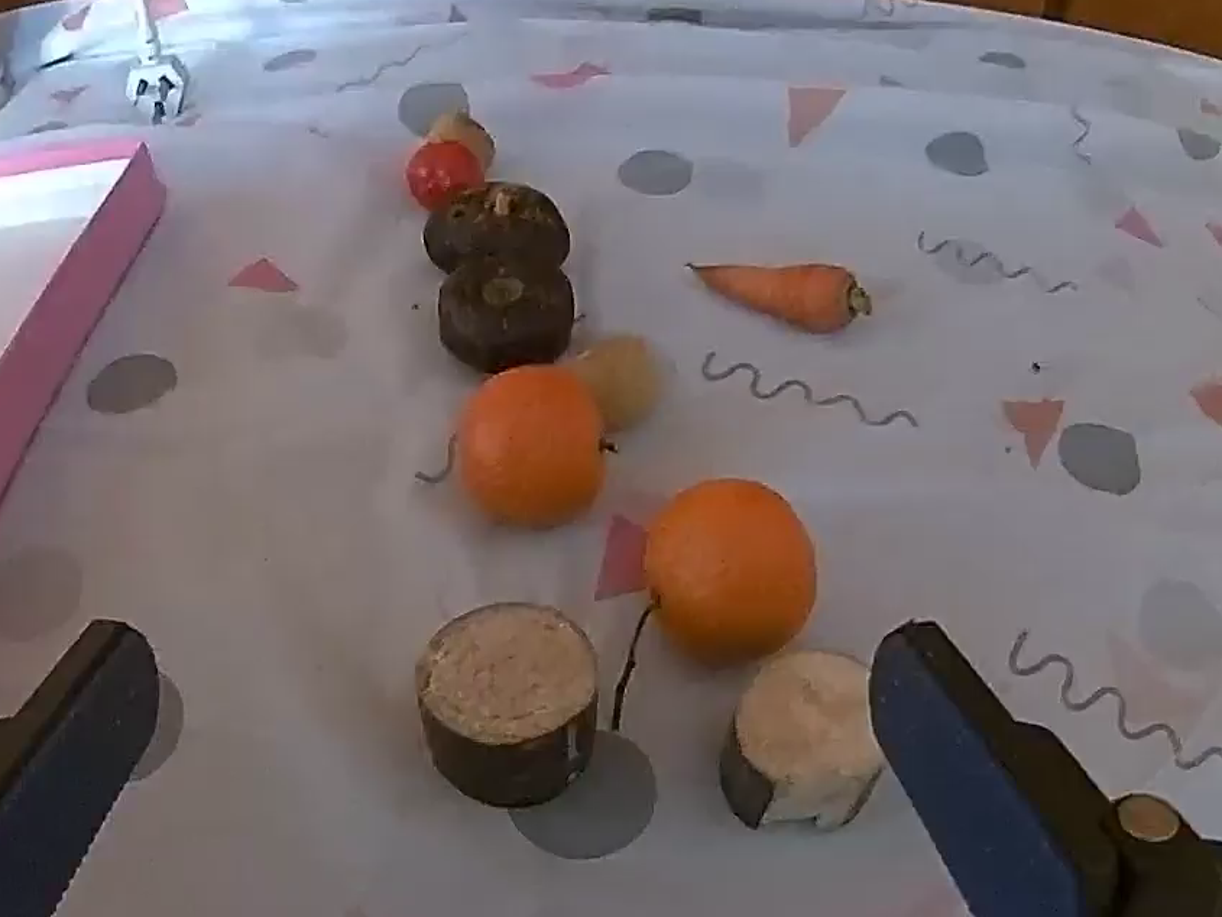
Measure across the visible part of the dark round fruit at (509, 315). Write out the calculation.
True span: about 4.0 cm
Edge pixels: (438, 315), (574, 315)
Apparent span = 574 - 438 = 136 px
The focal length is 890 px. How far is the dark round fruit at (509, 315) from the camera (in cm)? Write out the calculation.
Distance from the camera = focal length * true span / apparent span = 890 * 4.0 / 136 = 26.2 cm
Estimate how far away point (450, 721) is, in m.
0.153
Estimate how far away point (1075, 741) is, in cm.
16.1
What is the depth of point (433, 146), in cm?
32.5
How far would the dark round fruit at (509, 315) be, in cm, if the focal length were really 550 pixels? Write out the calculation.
Distance from the camera = focal length * true span / apparent span = 550 * 4.0 / 136 = 16.2 cm
